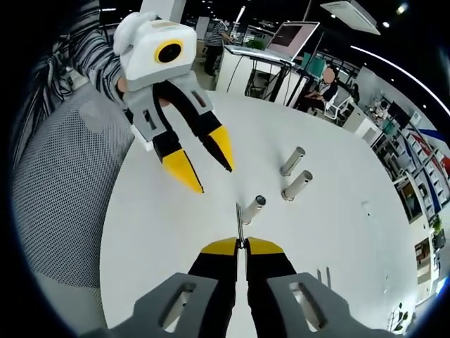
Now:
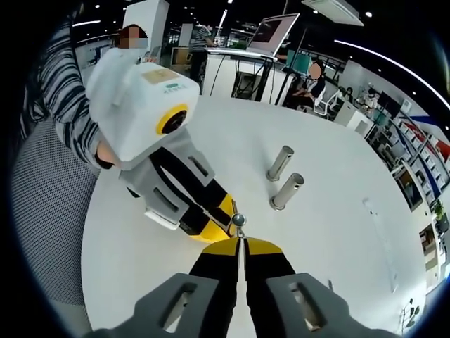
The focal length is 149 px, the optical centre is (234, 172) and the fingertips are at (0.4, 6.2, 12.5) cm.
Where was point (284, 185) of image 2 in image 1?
[295, 180]
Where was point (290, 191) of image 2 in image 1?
[300, 185]
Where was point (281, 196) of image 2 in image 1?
[292, 189]
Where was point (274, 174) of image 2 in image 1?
[286, 171]
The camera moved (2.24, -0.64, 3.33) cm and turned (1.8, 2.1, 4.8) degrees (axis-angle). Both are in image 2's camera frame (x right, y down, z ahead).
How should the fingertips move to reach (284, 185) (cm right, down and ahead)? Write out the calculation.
Match in image 1: (295, 180)
Lens distortion: small
With the camera's turn undone = (295, 180) rotated by (-1.8, -2.1, -4.8) degrees = (289, 180)
Disparity in x = 289 − 284 = 5 px, too small to triangulate
Depth by eye ≈ 18.9 cm
Right of the camera ≈ 6.7 cm
Down from the camera ≈ 1.8 cm
From the fingertips = (right, down, depth) − fingertips = (6.7, 1.8, 18.9) − (0.4, 6.2, 12.5) = (6.3, -4.4, 6.4) cm
If I closed now, would that point be between the fingertips? no
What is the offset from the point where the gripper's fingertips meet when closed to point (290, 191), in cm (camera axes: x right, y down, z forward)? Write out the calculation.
Match in image 1: (300, 185)
Lens distortion: small
With the camera's turn undone = (300, 185) rotated by (-1.8, -2.1, -4.8) degrees = (295, 184)
Disparity in y = 184 − 191 = -7 px, too small to triangulate
Depth by eye ≈ 18.1 cm
Right of the camera ≈ 7.2 cm
Down from the camera ≈ 2.4 cm
From the fingertips = (right, down, depth) − fingertips = (7.2, 2.4, 18.1) − (0.4, 6.2, 12.5) = (6.8, -3.8, 5.6) cm
If I closed now, would that point be between the fingertips? no
